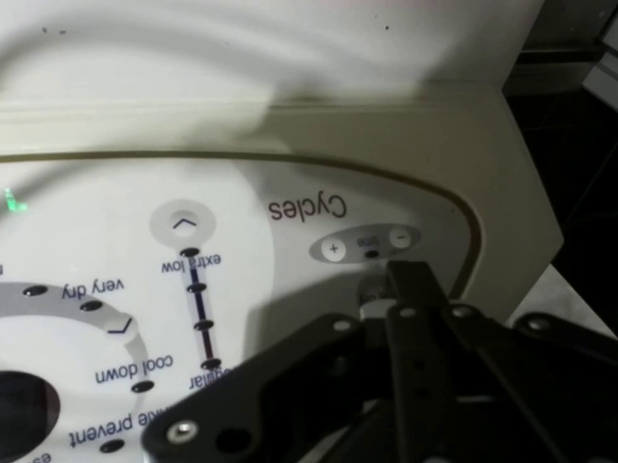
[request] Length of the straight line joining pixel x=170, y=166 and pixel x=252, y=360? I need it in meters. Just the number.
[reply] 0.089
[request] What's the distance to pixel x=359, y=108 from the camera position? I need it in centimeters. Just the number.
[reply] 20.9
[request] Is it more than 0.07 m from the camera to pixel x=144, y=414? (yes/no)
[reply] yes
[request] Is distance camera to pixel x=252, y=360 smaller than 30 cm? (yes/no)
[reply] yes
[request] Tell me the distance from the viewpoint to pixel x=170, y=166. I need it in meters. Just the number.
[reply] 0.170
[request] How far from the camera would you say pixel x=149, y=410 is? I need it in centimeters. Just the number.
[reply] 14.2
